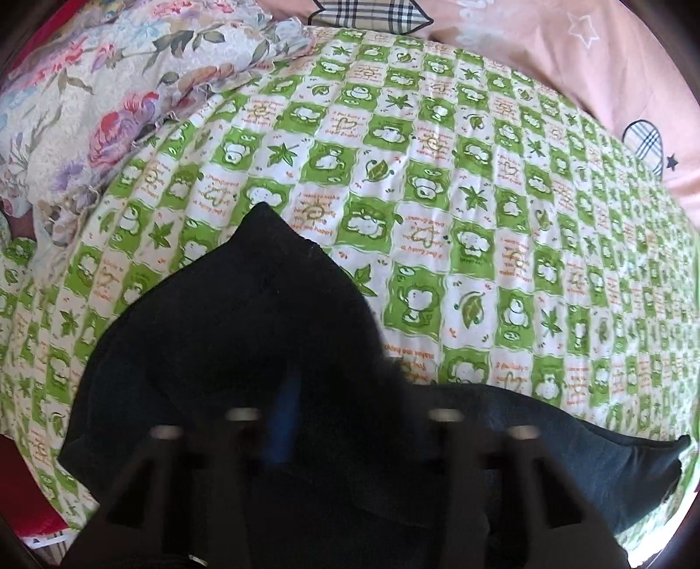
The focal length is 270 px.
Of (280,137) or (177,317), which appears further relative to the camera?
(280,137)

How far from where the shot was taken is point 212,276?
0.16 m

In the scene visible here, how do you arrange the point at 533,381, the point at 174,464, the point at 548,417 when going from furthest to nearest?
the point at 533,381, the point at 548,417, the point at 174,464

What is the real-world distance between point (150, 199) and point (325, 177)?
149 millimetres

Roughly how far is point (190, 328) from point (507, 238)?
0.24m

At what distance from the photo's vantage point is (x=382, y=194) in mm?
188

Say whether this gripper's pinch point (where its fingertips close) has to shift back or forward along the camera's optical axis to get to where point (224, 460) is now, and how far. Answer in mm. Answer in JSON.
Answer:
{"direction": "back", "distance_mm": 74}

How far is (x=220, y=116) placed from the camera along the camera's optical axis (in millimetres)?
194

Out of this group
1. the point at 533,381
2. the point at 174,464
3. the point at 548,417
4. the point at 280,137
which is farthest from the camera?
the point at 280,137

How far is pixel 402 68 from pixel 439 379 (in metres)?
0.31

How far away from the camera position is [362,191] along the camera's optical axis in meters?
0.19

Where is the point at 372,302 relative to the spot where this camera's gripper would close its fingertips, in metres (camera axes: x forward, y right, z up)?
(0.036, 0.018, 0.030)

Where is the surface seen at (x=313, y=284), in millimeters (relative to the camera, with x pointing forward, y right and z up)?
(163, -19, 6)

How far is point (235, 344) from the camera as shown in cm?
15.0

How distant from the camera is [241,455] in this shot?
0.195 feet

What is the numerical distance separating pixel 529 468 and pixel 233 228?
8.00 inches

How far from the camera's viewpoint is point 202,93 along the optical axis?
0.20m

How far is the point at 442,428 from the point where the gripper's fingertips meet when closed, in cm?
6.6

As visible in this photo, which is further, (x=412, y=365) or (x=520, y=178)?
(x=520, y=178)

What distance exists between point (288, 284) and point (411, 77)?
0.844 ft

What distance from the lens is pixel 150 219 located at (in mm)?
170

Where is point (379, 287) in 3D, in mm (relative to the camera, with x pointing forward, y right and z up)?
(169, 23, 4)

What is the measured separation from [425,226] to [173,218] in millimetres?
190

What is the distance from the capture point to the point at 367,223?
7.16 inches

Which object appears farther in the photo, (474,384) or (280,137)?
(280,137)

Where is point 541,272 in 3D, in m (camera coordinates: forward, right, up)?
(0.179, 0.163, 0.018)

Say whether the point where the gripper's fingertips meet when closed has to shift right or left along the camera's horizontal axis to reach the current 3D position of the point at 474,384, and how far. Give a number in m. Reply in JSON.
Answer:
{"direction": "right", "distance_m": 0.079}
